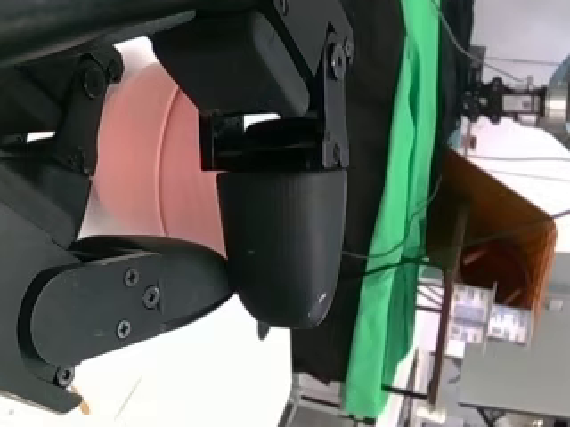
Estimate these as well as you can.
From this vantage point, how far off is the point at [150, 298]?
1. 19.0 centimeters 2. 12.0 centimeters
2.

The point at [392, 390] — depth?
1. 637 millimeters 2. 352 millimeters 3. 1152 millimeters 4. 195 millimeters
3.

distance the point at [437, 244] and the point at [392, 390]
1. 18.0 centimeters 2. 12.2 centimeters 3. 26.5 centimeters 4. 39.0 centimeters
3.

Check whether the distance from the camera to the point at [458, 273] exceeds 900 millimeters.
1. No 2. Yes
2.

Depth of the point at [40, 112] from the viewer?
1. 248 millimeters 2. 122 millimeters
2.

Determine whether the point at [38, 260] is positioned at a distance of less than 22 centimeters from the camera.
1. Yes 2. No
1.

